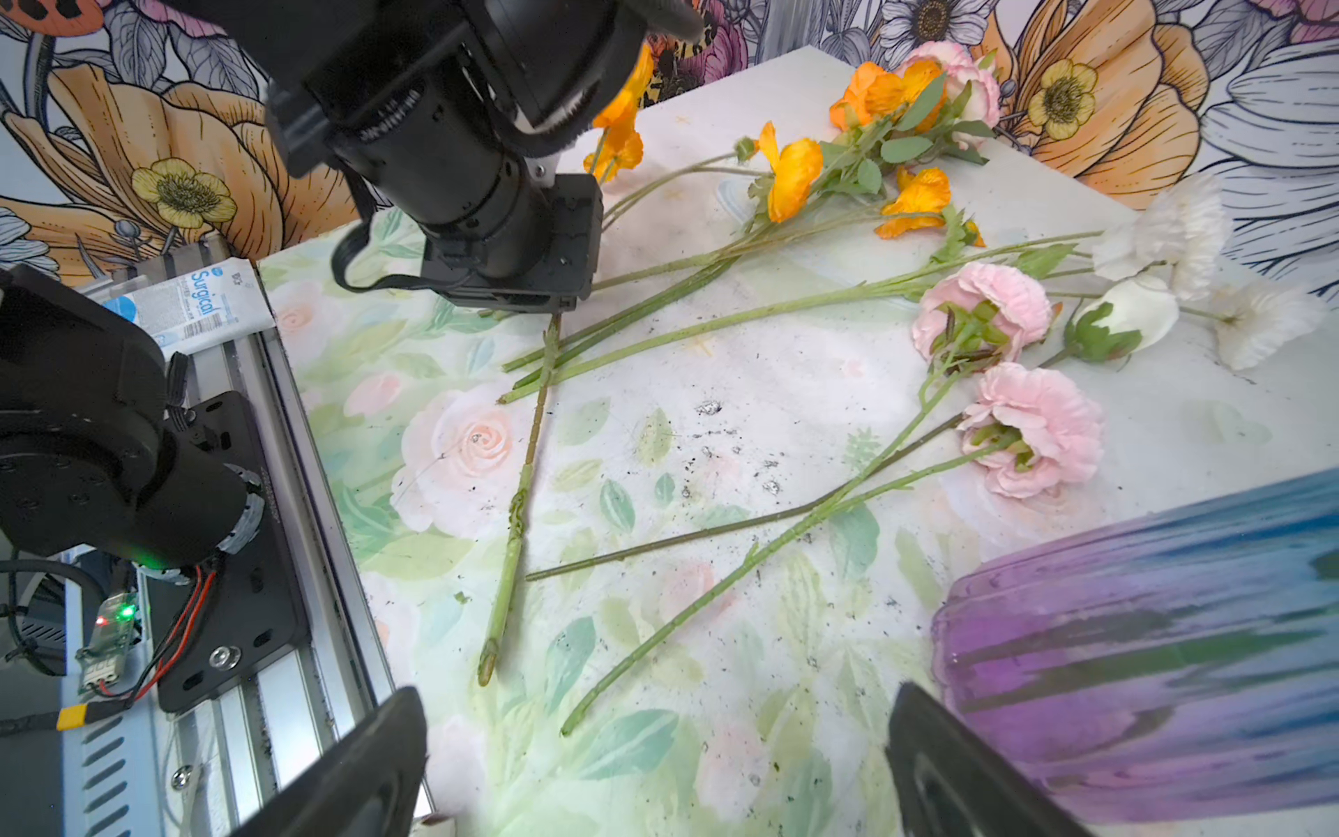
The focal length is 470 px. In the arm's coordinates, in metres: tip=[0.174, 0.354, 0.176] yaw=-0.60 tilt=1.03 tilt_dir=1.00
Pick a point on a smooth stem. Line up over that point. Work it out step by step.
Smooth stem: pixel (904, 451)
Spot straight below the gripper: (664, 739)
Gap right in the picture ≈ 0.163 m
Gap up in the picture ≈ 0.154 m
Picture right, in the arm's axes = (cos(yaw), sin(yaw)) = (cos(-0.60), sin(-0.60)) = (0.825, -0.565)
Picture up, in the arm's axes = (-sin(yaw), cos(yaw)) = (0.565, 0.825)
Move = gap right × picture right + gap up × picture up = 0.163 × (0.825, -0.565) + 0.154 × (0.565, 0.825) = (0.221, 0.035) m
Goal = tip + move = (0.174, 0.354) + (0.221, 0.035) = (0.395, 0.389) m
Length of the move = √(0.221² + 0.035²) = 0.224 m
Lined up before moving (within 0.02 m)? 0.224 ≥ 0.02, so no
